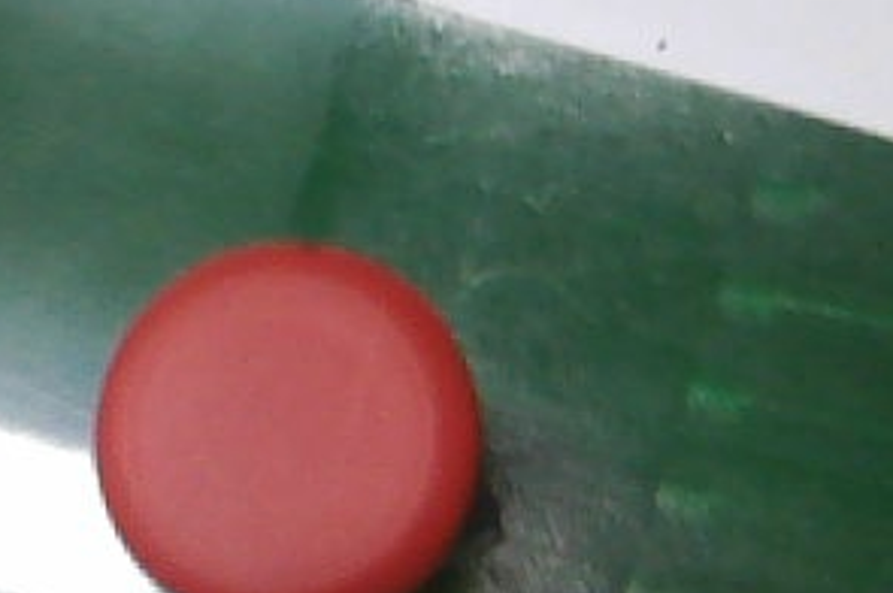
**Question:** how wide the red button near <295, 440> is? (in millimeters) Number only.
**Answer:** 40

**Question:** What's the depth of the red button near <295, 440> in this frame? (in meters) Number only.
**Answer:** 0.145

